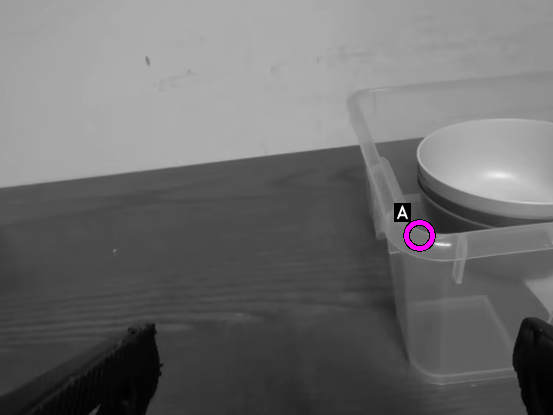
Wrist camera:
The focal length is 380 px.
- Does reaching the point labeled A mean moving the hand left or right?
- Right
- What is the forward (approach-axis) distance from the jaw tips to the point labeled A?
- 8.5 centimetres
